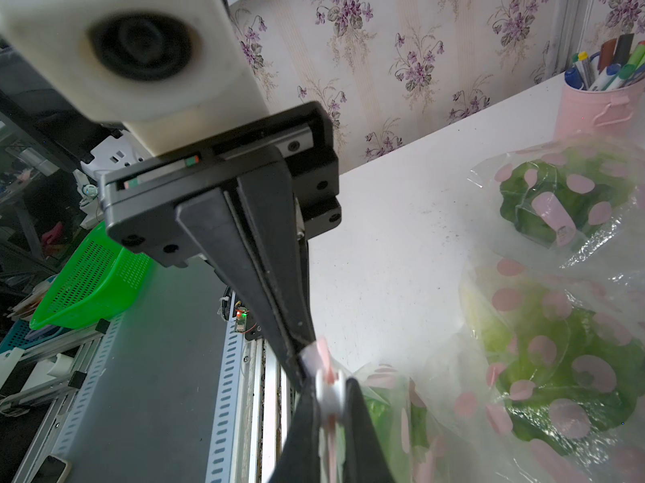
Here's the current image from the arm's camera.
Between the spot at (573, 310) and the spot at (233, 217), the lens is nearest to the spot at (233, 217).
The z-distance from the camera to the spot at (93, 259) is 851 mm.
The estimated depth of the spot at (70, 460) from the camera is 504 mm.
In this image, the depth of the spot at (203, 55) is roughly 72 mm.
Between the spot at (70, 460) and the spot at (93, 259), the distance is 530 mm.
